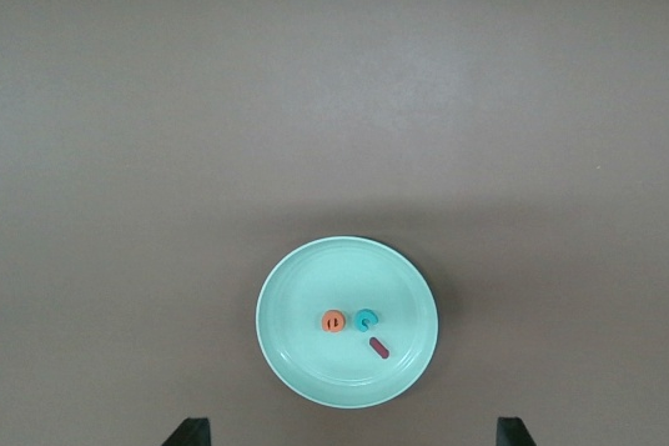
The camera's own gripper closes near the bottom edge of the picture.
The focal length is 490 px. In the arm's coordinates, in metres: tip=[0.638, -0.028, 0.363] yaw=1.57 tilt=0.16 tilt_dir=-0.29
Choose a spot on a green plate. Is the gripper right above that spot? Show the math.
Green plate: at (347, 274)
Going straight down, the gripper lands at: (391, 221)
Error right in the image ≈ -0.049 m
Error up in the image ≈ -0.056 m
Image right, in the arm's axes = (cos(yaw), sin(yaw)) = (cos(1.57), sin(1.57)) = (0.001, 1.000)
Image up, in the arm's axes = (-sin(yaw), cos(yaw)) = (-1.000, 0.001)
Move = error right * image right + error up * image up = -0.049 * (0.001, 1.000) + (-0.056) * (-1.000, 0.001) = (0.056, -0.049) m
Target = tip + move = (0.638, -0.028) + (0.056, -0.049) = (0.694, -0.077) m
Distance to move = sqrt(0.056^2 + (-0.049)^2) = 0.074 m
Lined up (within 0.02 m)? 0.074 >= 0.02, so no
